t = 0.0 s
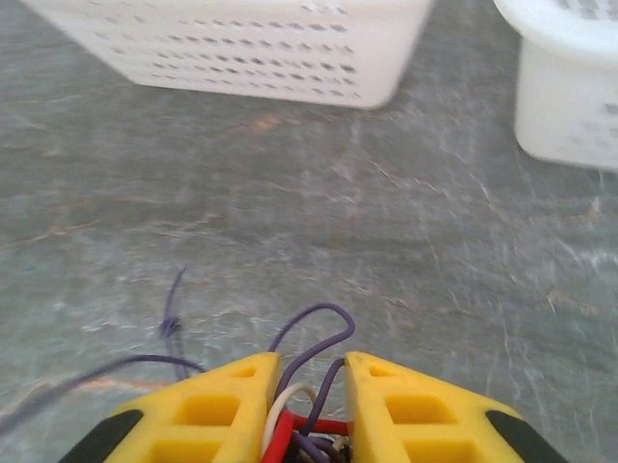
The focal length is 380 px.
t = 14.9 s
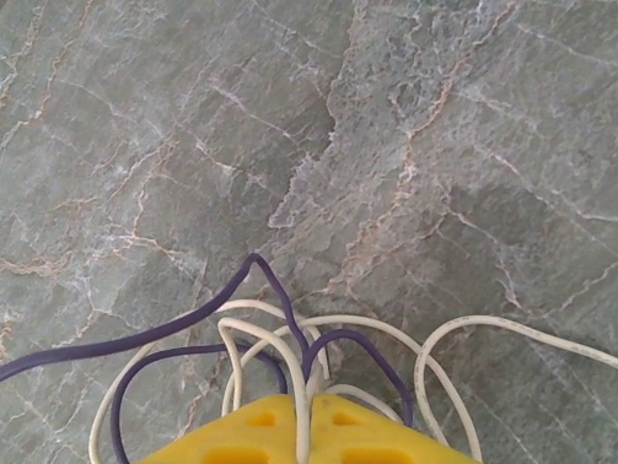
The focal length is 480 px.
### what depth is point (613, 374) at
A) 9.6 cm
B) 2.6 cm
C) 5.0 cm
A

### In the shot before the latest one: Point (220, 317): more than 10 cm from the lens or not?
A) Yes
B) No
A

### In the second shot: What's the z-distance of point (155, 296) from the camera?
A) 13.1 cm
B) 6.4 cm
A

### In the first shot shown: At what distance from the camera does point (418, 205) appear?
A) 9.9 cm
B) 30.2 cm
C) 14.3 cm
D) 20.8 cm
D

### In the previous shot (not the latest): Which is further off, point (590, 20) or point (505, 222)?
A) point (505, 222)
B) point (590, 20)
A

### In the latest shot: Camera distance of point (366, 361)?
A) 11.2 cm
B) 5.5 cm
A

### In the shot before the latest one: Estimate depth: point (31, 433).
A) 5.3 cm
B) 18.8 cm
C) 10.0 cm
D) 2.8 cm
B

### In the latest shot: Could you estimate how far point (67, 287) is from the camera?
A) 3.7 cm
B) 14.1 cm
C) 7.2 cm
B

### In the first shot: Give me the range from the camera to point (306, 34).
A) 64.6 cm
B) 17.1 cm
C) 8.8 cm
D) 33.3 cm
B

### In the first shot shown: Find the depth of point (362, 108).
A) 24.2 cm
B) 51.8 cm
A

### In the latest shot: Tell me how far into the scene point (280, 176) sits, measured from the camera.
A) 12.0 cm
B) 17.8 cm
A

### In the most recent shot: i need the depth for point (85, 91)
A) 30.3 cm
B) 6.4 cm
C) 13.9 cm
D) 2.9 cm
C

